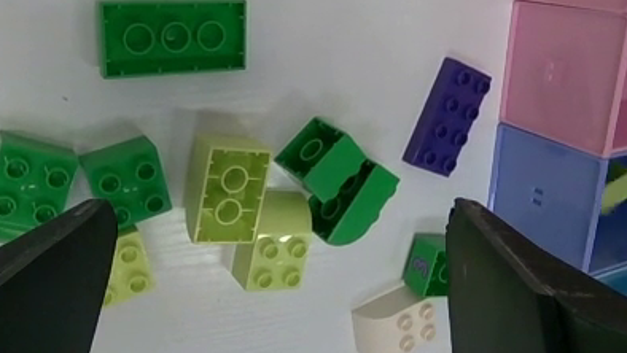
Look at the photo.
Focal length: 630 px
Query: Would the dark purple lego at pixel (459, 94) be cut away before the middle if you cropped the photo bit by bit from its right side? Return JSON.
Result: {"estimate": "yes"}
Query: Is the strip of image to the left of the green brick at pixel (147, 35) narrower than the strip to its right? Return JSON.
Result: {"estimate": "yes"}
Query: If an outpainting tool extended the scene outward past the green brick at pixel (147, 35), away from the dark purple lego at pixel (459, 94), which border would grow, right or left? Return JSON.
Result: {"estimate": "left"}
